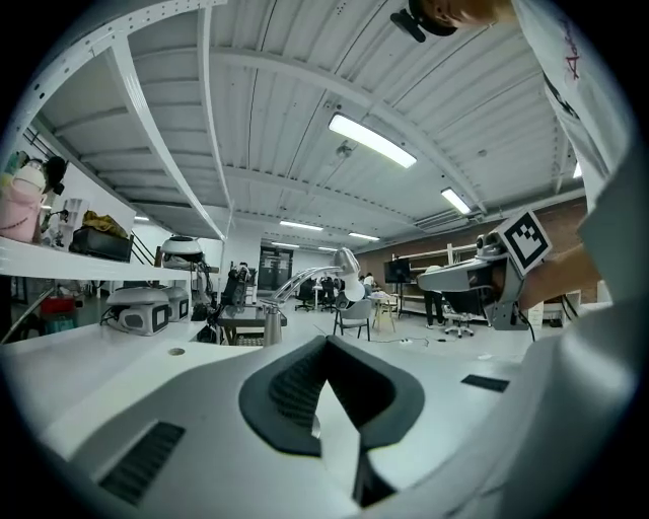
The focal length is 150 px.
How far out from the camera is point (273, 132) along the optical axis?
63.88 inches

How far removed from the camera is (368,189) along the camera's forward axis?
2.860m

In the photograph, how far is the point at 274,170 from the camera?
2.414m

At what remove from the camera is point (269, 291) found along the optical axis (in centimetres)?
513.4

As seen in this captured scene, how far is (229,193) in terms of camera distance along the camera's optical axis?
304.5 centimetres

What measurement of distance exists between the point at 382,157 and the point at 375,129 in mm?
543

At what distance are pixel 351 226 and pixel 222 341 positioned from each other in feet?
14.246

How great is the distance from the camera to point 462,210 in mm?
2434

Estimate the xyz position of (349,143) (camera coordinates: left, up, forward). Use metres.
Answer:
(-0.362, 1.567, 1.792)

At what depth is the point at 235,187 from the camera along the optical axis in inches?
110.88

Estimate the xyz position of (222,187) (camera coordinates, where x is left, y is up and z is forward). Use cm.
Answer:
(93.7, 66.2, 120.6)

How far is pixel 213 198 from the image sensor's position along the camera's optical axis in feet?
4.617

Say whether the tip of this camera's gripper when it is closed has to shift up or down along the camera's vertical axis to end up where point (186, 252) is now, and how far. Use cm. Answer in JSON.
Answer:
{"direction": "up", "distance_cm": 8.5}

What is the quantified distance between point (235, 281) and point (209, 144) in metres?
2.575

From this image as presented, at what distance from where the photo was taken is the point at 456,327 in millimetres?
2231

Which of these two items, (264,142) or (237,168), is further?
(237,168)

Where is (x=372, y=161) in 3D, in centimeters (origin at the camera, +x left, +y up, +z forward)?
(-77.8, 150.4, 209.9)

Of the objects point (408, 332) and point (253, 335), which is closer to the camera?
point (253, 335)

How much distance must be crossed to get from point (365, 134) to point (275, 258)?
4.637 metres

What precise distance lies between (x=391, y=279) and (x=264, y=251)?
14.143 ft

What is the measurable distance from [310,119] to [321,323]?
144.66 inches

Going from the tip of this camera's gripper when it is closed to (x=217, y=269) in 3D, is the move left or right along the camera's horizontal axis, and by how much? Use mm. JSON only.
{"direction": "left", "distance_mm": 1145}

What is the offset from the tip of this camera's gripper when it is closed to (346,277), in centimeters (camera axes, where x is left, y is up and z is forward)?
(-4.5, 0.9, 23.2)

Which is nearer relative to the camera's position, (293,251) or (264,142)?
(264,142)

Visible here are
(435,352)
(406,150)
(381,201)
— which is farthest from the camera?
(381,201)

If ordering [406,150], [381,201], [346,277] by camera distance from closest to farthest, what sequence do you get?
[346,277], [406,150], [381,201]

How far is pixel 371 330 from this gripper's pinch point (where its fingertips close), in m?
3.251
